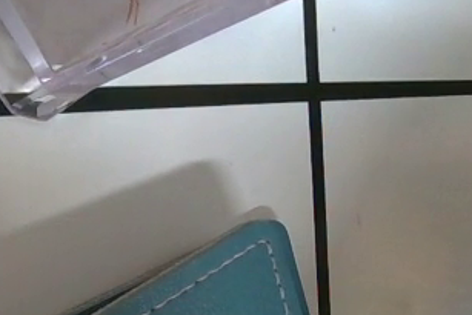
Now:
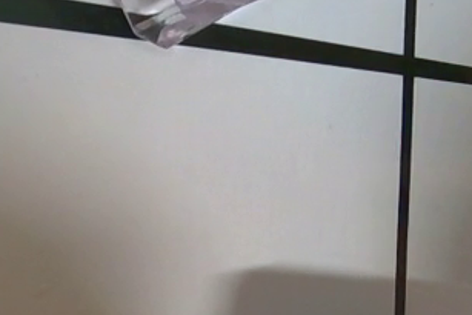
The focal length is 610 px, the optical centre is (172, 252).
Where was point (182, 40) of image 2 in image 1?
[63, 109]
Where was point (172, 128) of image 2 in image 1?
[63, 190]
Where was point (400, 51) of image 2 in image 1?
[303, 79]
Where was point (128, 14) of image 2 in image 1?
[3, 95]
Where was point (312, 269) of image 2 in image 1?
hidden
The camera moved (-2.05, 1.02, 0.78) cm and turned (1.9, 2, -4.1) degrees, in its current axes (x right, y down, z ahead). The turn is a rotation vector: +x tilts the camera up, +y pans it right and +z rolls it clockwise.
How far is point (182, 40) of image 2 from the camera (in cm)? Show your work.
In image 1: (63, 109)
Lens distortion: small
With the camera's turn undone = (63, 109) rotated by (-1.9, -2, 4.1) degrees = (52, 121)
Disparity in x = 52 - 182 = -130 px
Pixels from centre = 52 - 172 = -120 px
Depth = (focal length * move right - pixels from centre * move ahead) / disparity = (610 * (-2.05) - (-120) * 0.78) / (-130) = (-1250.5 - (-93.6)) / (-130) = -1156.9 / (-130) = 8.9 cm
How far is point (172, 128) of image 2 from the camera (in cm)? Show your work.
In image 1: (63, 190)
Lens distortion: small
With the camera's turn undone = (63, 190) rotated by (-1.9, -2, 4.1) degrees = (45, 202)
Disparity in x = 45 - 172 = -127 px
Pixels from centre = 45 - 172 = -127 px
Depth = (focal length * move right - pixels from centre * move ahead) / disparity = (610 * (-2.05) - (-127) * 0.78) / (-127) = (-1250.5 - (-99.06)) / (-127) = -1151.44 / (-127) = 9.1 cm
